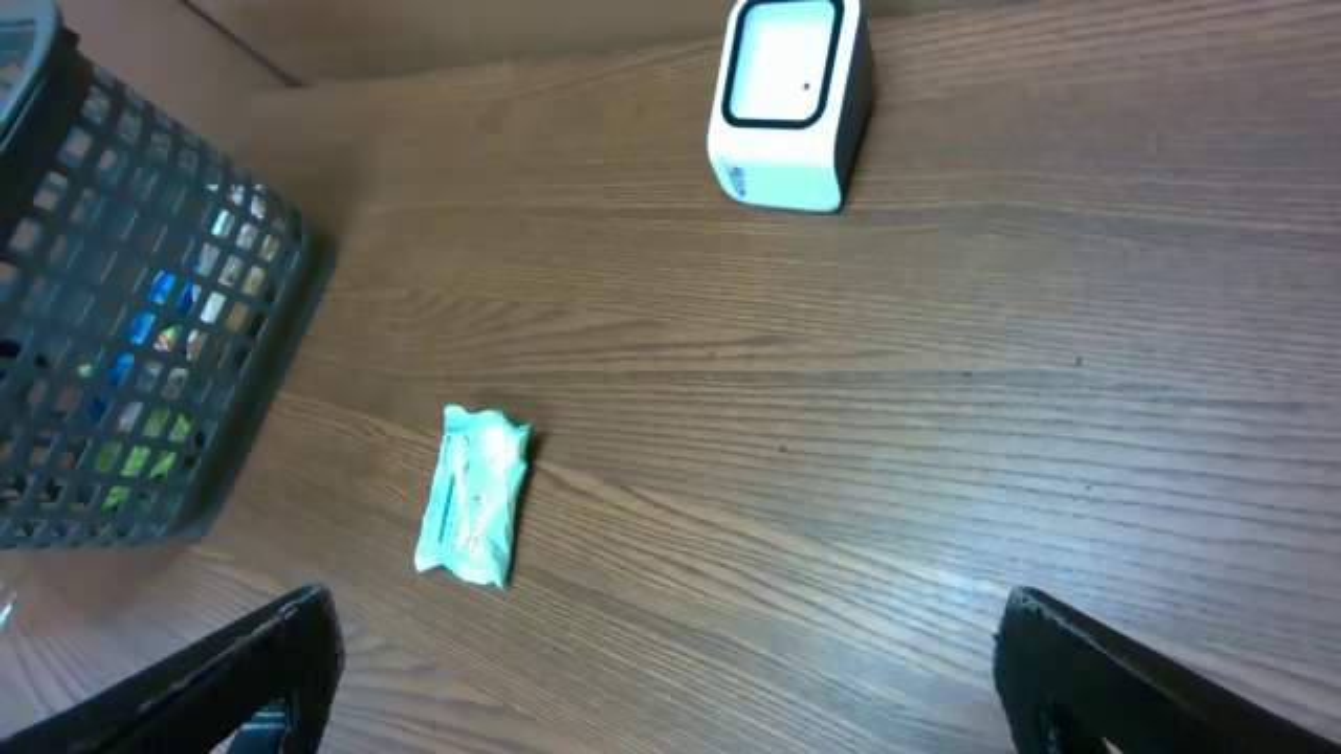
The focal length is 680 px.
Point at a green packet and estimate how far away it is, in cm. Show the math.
Position in the image: (482, 457)
Opposite edges: (458, 577), (493, 411)
Span in the image = sqrt((493 - 458)^2 + (577 - 411)^2) = 170 px
Real span ≈ 12.4 cm
Depth = focal length * real span / span in the image = 680 * 12.4 / 170 = 49.6 cm
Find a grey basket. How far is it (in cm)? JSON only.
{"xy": [160, 260], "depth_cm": 55.5}
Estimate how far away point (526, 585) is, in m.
0.478
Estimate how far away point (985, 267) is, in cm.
40.5
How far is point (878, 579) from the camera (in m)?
0.377
